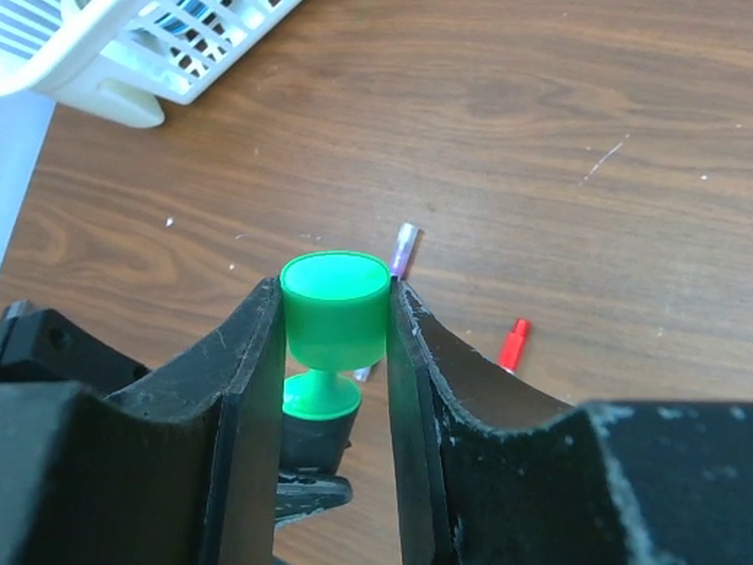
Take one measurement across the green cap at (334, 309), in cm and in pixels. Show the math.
True span: about 2.9 cm
Endpoints: (334, 252), (334, 370)
Apparent span = 370 - 252 = 118 px
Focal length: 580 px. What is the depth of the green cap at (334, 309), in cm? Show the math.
Depth = focal length * true span / apparent span = 580 * 2.9 / 118 = 14.3 cm
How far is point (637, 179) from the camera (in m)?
0.368
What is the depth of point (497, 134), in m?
0.415
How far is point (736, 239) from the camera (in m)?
0.337
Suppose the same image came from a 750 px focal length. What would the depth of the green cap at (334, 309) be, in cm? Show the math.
Depth = focal length * true span / apparent span = 750 * 2.9 / 118 = 18.4 cm
